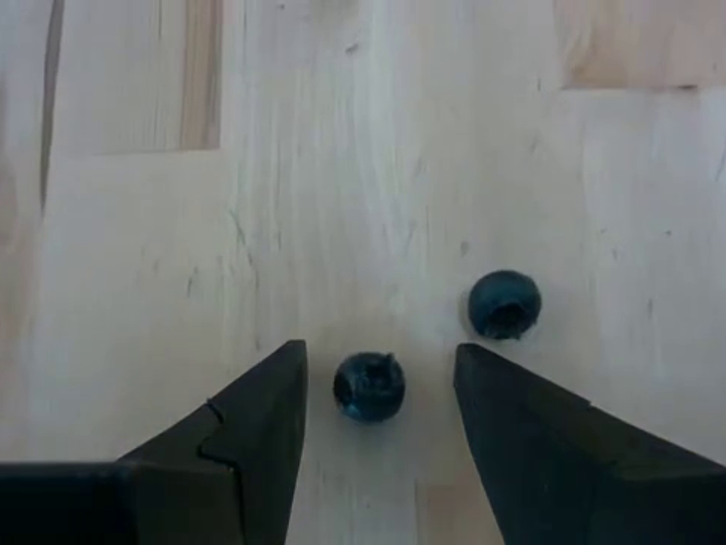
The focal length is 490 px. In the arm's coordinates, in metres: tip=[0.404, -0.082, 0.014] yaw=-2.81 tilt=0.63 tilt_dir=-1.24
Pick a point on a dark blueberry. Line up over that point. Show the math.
Dark blueberry: pixel (369, 379)
Where the gripper would land: (383, 363)
Offset right in the image ≈ -0.004 m
Offset up in the image ≈ -0.004 m
Image right, in the arm's axes = (cos(yaw), sin(yaw)) = (cos(-2.81), sin(-2.81)) = (-0.946, -0.326)
Image up, in the arm's axes = (-sin(yaw), cos(yaw)) = (0.326, -0.946)
Move = offset right · image right + offset up · image up = -0.004 · (-0.946, -0.326) + (-0.004) · (0.326, -0.946) = (0.002, 0.005) m
New position = tip + move = (0.404, -0.082) + (0.002, 0.005) = (0.406, -0.077) m
Distance to move = √(0.002² + 0.005²) = 0.005 m
Lined up already (within 0.02 m)? 0.005 < 0.02, so yes
